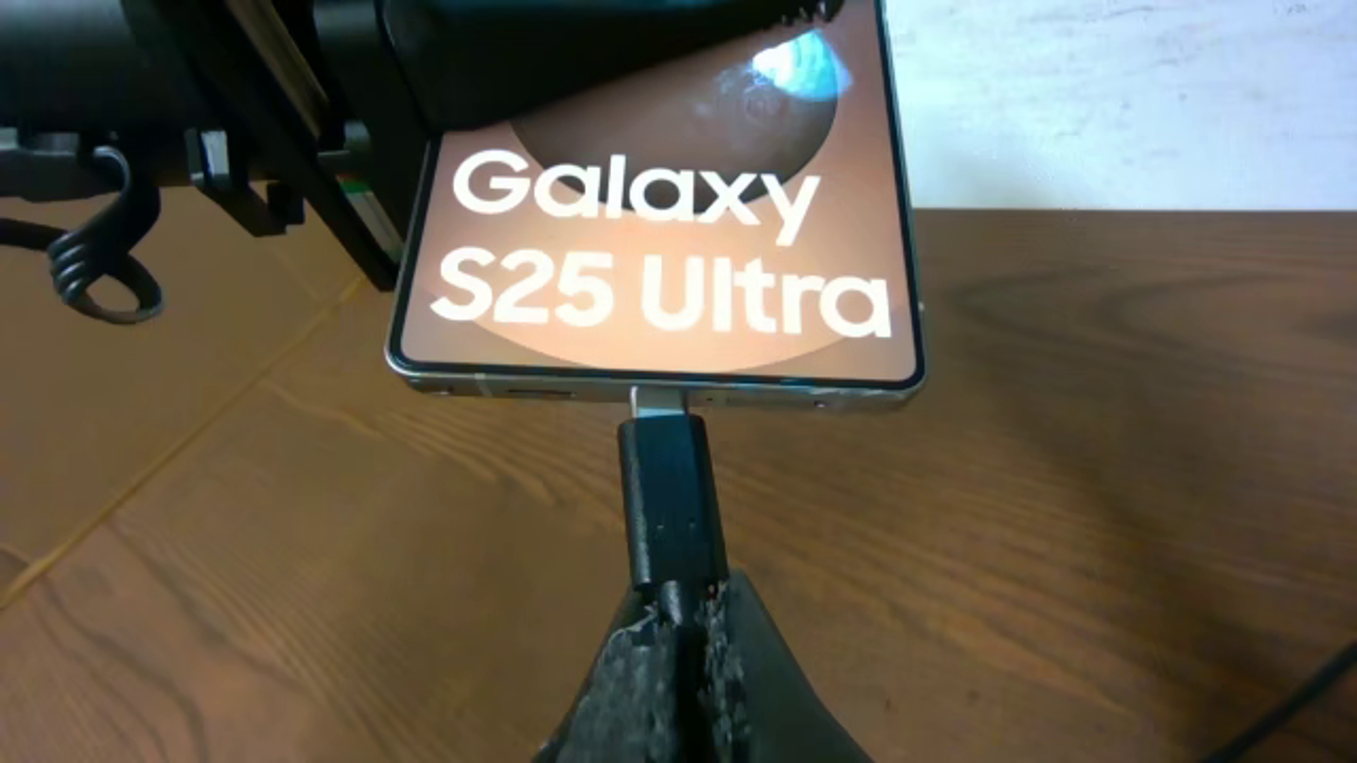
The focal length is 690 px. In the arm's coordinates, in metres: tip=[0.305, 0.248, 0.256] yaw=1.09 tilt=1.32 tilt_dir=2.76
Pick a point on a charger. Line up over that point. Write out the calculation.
Charger: at (668, 499)
Going straight down, the gripper lands at: (671, 631)
Gap right in the picture ≈ 0.006 m
Gap up in the picture ≈ 0.010 m
Picture right, in the arm's axes = (cos(yaw), sin(yaw)) = (cos(1.09), sin(1.09)) = (0.462, 0.887)
Picture up, in the arm's axes = (-sin(yaw), cos(yaw)) = (-0.887, 0.462)
Move = gap right × picture right + gap up × picture up = 0.006 × (0.462, 0.887) + 0.010 × (-0.887, 0.462) = (-0.006, 0.010) m
Goal = tip + move = (0.305, 0.248) + (-0.006, 0.010) = (0.299, 0.258) m
Length of the move = √((-0.006)² + 0.010²) = 0.012 m
Lined up to begin with (within 0.02 m)? 0.012 < 0.02, so yes
